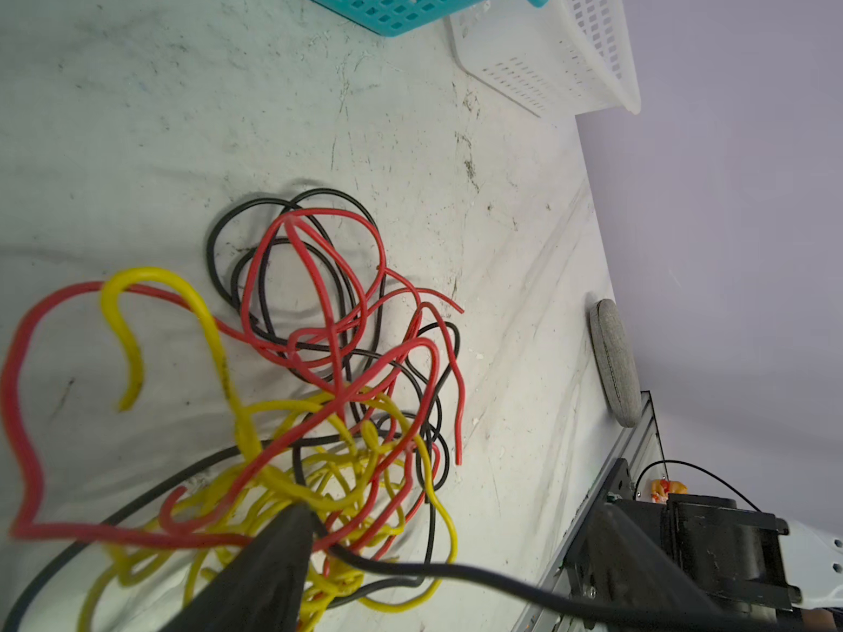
Sideways, where's the teal basket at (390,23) compared to the fingertips?
a: 3.8cm left
b: 3.8cm right
a

In the approach direction, what's the distance between the fingertips and the teal basket?
a: 75.9cm
b: 22.9cm
c: 41.7cm
b

Which vertical way does the arm shift, in its camera's picture, to aim straight at the teal basket?
a: down
b: up
b

